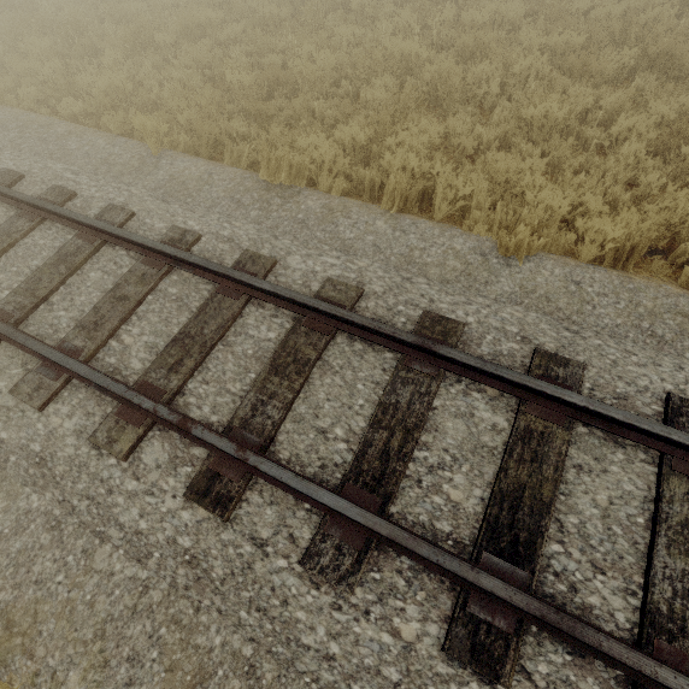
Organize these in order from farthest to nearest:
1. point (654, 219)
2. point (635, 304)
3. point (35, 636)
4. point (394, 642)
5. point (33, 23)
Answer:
point (33, 23), point (654, 219), point (635, 304), point (35, 636), point (394, 642)

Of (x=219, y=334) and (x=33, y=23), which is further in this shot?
(x=33, y=23)

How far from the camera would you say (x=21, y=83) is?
8151 millimetres

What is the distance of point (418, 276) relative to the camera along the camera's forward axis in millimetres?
4282

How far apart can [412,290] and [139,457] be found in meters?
3.01

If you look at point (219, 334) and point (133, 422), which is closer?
point (133, 422)

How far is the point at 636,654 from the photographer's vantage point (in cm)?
220

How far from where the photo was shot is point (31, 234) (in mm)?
4960

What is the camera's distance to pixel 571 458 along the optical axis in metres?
3.03

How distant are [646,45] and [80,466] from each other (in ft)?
34.1

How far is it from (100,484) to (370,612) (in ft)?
7.89

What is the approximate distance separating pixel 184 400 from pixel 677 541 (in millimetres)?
3984

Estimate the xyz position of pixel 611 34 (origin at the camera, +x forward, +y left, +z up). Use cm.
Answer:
(769, -520, 603)

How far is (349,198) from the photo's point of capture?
5.49m

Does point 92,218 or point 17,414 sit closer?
point 17,414

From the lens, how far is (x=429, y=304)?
3930 millimetres

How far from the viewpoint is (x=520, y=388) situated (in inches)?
129

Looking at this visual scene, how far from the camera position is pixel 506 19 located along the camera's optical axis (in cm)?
788

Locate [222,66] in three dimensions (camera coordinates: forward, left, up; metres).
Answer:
(7.35, 2.29, 5.18)

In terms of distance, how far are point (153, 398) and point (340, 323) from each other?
185cm

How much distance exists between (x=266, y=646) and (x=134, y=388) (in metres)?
2.40

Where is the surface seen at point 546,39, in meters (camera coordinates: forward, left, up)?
(7.44, -3.80, 5.75)

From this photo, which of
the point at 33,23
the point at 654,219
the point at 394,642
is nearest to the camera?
the point at 394,642
